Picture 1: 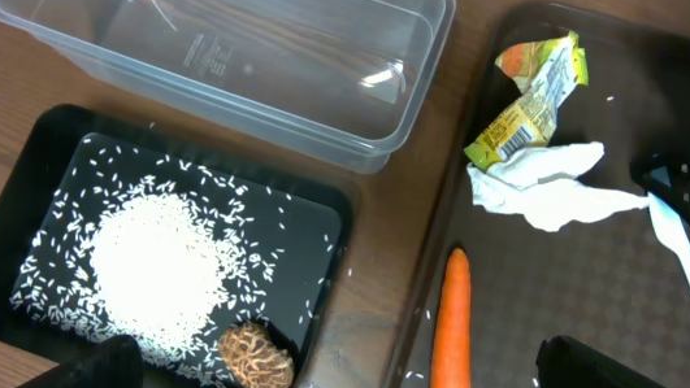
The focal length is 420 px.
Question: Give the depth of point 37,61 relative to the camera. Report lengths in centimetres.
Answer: 40.0 cm.

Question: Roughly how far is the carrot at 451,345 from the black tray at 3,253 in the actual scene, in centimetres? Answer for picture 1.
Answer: 36.5 cm.

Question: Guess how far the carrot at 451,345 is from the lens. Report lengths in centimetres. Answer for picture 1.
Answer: 31.0 cm.

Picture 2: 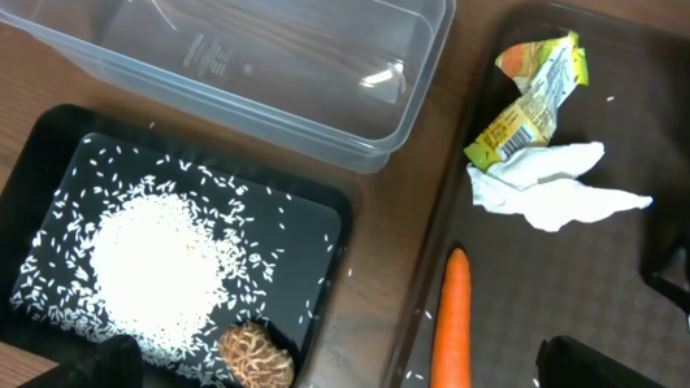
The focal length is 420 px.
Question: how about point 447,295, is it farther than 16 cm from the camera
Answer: Yes.

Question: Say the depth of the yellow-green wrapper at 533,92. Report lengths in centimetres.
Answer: 32.8 cm.

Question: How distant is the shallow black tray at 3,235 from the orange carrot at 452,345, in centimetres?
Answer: 36.6 cm.

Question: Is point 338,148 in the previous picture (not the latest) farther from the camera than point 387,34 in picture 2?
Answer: No.

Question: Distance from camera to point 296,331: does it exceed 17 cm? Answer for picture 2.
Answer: Yes.

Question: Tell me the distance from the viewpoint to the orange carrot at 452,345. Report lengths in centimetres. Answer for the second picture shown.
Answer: 31.0 cm.

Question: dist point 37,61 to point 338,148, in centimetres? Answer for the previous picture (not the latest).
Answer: 31.9 cm.

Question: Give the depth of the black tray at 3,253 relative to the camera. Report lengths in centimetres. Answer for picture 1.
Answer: 33.8 cm.

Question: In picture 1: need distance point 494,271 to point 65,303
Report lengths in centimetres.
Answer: 35.3 cm.

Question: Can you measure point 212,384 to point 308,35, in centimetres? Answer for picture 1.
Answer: 31.2 cm.

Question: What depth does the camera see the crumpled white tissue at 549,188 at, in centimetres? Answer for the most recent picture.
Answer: 32.2 cm.

